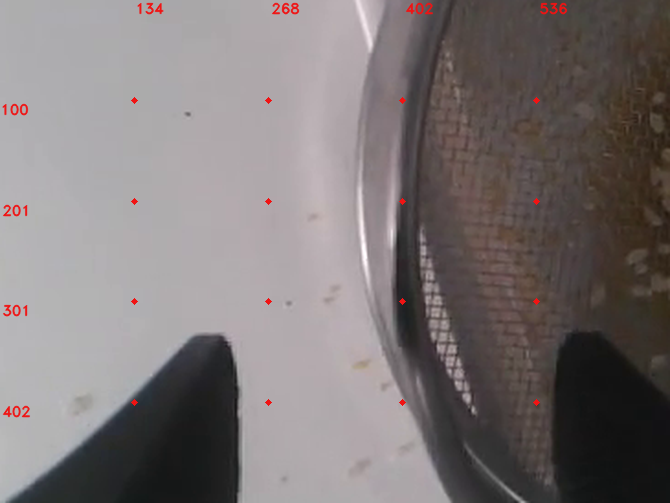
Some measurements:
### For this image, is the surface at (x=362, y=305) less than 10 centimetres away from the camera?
No.

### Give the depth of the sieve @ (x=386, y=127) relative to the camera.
Relative to the camera, the sieve @ (x=386, y=127) sits at a depth of 19.5 centimetres.

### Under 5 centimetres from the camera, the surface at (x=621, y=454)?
No.

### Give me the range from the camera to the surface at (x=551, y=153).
The photo places the surface at (x=551, y=153) at a depth of 20.0 centimetres.

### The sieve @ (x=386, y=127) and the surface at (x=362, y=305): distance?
A string stretched from the sieve @ (x=386, y=127) to the surface at (x=362, y=305) would measure 4.2 centimetres.

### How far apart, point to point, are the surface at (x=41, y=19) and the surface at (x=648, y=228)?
The direct distance between the surface at (x=41, y=19) and the surface at (x=648, y=228) works out to 13.8 centimetres.

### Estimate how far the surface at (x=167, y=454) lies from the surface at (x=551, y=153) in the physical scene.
Measured in 3D, the distance from the surface at (x=551, y=153) to the surface at (x=167, y=454) is 13.4 centimetres.

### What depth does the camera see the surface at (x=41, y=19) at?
The range from the camera to the surface at (x=41, y=19) is 18.4 centimetres.

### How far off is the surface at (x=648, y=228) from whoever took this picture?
The surface at (x=648, y=228) has a depth from the camera of 20.1 centimetres.

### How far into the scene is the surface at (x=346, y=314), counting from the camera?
Looking through the camera, the surface at (x=346, y=314) is about 20.9 centimetres away.

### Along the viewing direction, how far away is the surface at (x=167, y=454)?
Relative to the camera, the surface at (x=167, y=454) sits at a depth of 9.0 centimetres.

